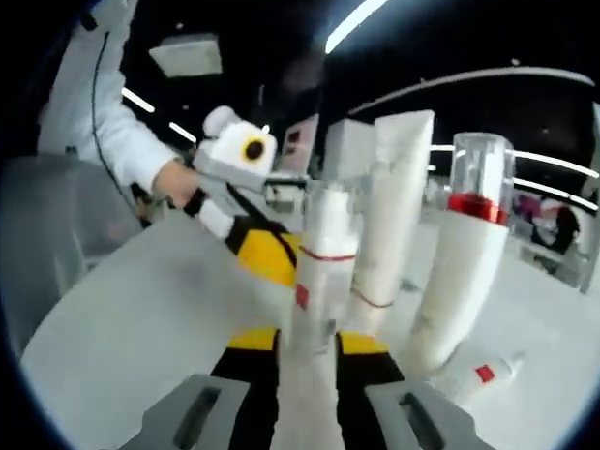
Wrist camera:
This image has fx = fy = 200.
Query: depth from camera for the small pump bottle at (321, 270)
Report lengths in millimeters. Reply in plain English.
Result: It's 100 millimeters away.
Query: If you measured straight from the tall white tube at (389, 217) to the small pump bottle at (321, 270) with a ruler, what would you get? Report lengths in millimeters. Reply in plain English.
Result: I'd say 72 millimeters.
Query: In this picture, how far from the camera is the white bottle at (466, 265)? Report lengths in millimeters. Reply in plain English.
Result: It's roughly 81 millimeters from the lens.
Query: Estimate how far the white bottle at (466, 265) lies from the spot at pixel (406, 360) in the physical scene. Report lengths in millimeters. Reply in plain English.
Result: About 82 millimeters, straight-line.
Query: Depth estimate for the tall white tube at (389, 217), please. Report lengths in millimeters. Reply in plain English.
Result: About 139 millimeters.
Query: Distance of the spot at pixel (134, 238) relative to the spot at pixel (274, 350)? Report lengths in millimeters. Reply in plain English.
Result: It comes to 389 millimeters.
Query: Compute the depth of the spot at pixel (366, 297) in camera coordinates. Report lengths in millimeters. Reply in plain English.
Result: Around 154 millimeters.
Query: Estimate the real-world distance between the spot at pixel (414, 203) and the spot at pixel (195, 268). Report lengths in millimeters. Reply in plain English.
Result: I'd say 254 millimeters.
